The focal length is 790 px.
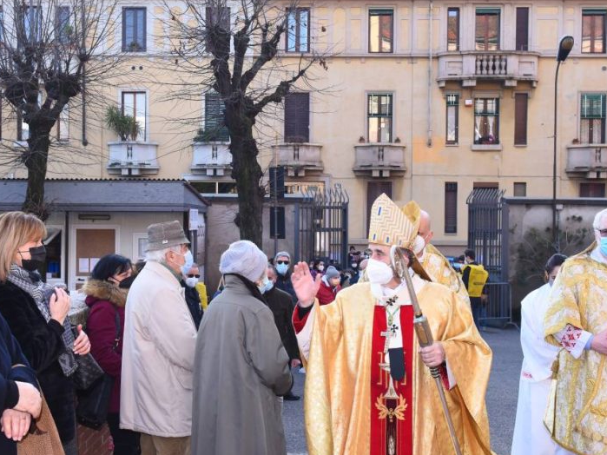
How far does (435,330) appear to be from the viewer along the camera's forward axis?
15.3 ft

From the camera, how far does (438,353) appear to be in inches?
175

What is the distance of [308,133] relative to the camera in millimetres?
29917

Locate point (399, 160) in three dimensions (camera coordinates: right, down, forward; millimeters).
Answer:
(3570, -2496, 29591)

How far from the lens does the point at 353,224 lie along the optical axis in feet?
98.0

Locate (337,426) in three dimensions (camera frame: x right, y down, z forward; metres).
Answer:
(0.20, 1.17, 4.68)

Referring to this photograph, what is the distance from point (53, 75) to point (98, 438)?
1322 centimetres

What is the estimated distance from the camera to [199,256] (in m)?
21.9

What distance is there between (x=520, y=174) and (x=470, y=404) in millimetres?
26464

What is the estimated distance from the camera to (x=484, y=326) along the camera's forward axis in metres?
18.8

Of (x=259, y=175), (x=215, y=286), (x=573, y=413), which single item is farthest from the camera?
(x=215, y=286)

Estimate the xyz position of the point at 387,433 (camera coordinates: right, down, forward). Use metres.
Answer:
(0.49, 1.20, 4.63)

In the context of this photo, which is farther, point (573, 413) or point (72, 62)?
point (72, 62)

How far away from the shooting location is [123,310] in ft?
18.7

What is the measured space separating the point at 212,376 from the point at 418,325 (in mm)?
1244

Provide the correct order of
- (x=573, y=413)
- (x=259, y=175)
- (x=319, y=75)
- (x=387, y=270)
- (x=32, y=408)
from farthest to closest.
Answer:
(x=319, y=75), (x=259, y=175), (x=573, y=413), (x=387, y=270), (x=32, y=408)

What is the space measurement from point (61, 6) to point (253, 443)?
18.0 meters

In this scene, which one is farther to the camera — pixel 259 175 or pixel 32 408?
pixel 259 175

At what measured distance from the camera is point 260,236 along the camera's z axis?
647 inches

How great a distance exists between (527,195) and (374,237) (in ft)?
86.0

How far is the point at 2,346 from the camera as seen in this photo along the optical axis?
10.9 ft

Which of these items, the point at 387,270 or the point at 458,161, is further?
the point at 458,161

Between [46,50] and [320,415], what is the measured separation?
50.7 feet
